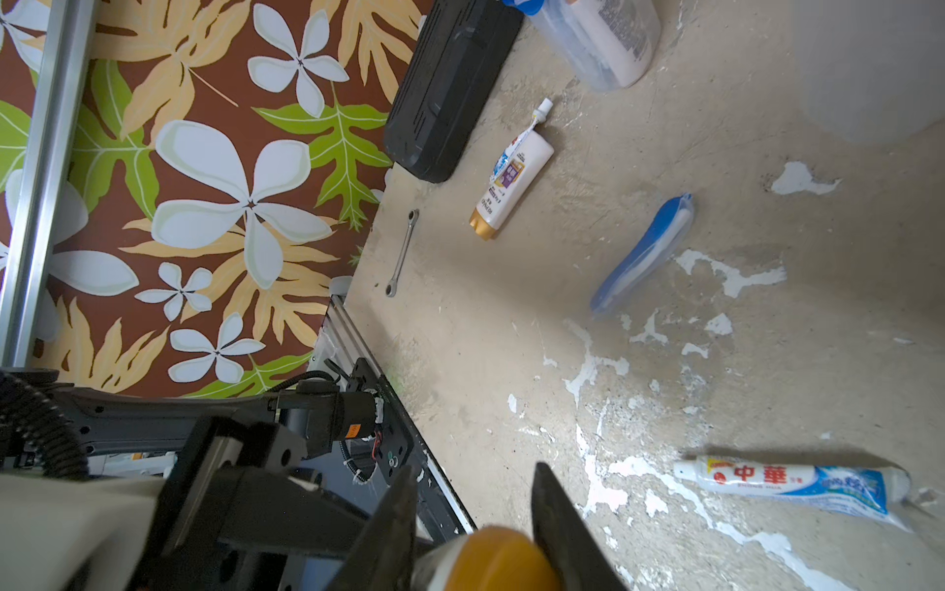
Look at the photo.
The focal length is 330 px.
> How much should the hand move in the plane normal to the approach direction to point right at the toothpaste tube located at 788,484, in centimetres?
right: 17.5; down: 8.1
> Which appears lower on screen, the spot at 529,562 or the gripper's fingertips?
the spot at 529,562
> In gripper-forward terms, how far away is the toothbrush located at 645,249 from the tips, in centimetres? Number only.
18.5
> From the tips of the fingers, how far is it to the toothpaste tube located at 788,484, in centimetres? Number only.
20.2
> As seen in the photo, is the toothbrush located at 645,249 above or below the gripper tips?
above
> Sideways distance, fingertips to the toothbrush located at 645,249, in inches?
right: 5.3
